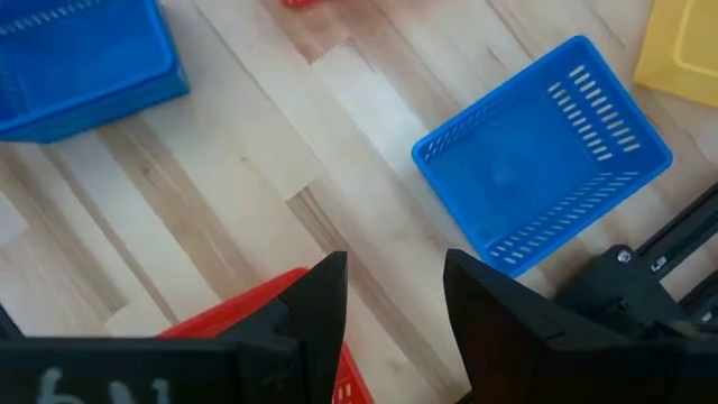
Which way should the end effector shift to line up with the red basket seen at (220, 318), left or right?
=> Left.
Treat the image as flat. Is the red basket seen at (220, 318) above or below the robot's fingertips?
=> Below.
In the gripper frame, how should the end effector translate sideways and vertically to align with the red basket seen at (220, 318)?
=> Left: 12.4 cm and down: 12.8 cm.
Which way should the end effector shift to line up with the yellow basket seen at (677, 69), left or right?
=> Right.
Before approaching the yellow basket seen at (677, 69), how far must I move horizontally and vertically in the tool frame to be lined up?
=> Right: 22.1 cm and up: 5.5 cm.
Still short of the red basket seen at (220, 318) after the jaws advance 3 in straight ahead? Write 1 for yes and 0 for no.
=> 1
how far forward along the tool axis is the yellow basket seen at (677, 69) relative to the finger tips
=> 19.1 cm.
